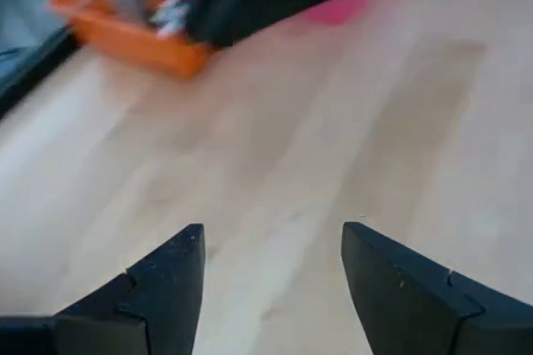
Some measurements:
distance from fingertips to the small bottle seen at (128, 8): 31 cm
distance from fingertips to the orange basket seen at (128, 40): 26 cm
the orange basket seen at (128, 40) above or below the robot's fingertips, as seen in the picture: above
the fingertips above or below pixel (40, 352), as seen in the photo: above
